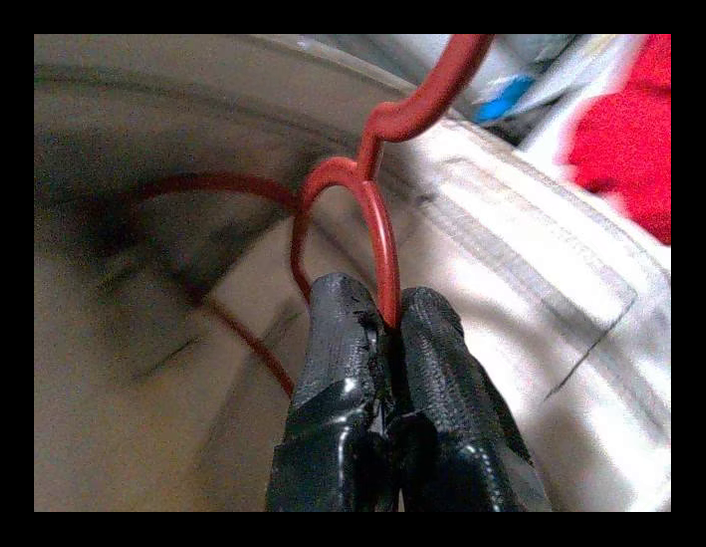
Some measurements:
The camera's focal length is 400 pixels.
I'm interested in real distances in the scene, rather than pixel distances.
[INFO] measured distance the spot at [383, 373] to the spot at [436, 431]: 1.2cm
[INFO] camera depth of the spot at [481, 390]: 6.4cm
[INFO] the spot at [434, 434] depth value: 5.9cm
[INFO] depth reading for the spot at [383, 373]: 6.6cm
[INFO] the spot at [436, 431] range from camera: 5.9cm
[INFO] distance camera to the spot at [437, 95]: 7.0cm
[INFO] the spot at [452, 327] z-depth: 7.9cm
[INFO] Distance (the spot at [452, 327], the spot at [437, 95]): 4.3cm
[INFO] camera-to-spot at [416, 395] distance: 6.4cm
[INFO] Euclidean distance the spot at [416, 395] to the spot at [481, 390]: 1.0cm
